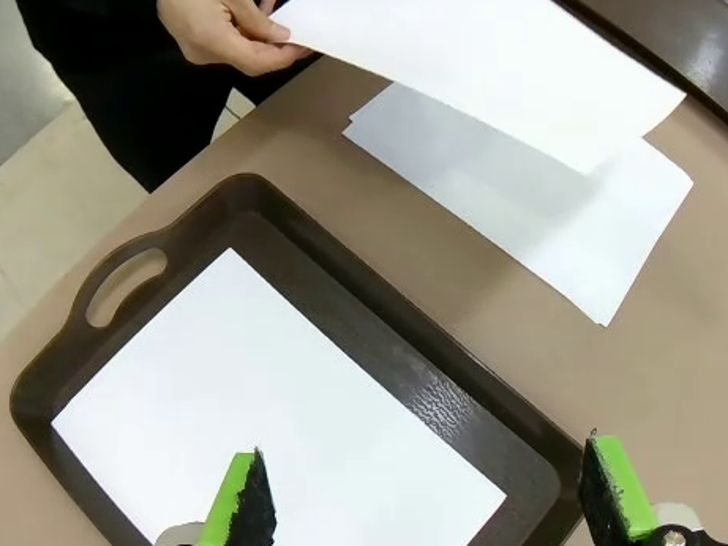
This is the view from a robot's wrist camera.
what is distance of the point at (433, 538) to the camera -> 15.4 inches
How much distance separates the camera from the point at (570, 513)? -> 15.3 inches
From the camera's point of view, is the point at (30, 322) or the point at (21, 275) farther away? -> The point at (21, 275)
Could you estimate how far the point at (641, 373) is from the camera? -> 17.8 inches
